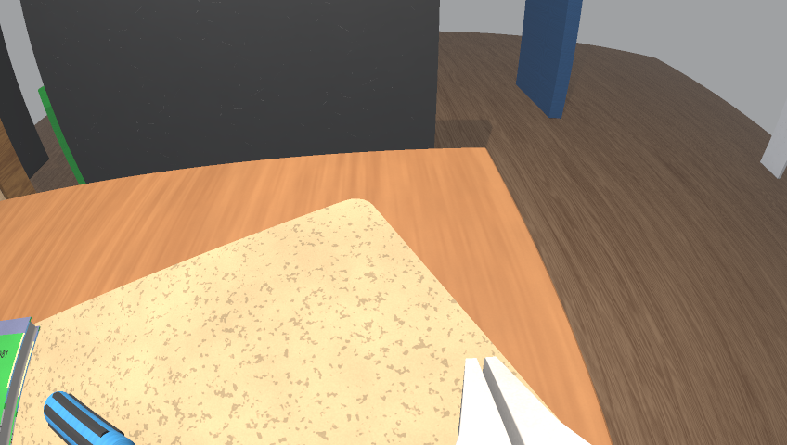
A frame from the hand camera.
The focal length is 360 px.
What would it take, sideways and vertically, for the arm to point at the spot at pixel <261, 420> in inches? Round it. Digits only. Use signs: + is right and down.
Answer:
(-3, +1)
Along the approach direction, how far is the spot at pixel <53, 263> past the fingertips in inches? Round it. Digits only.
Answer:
3
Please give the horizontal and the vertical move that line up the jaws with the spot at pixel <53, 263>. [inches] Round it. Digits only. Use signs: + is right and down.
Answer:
(-11, +0)
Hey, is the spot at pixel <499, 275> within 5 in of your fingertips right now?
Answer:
Yes
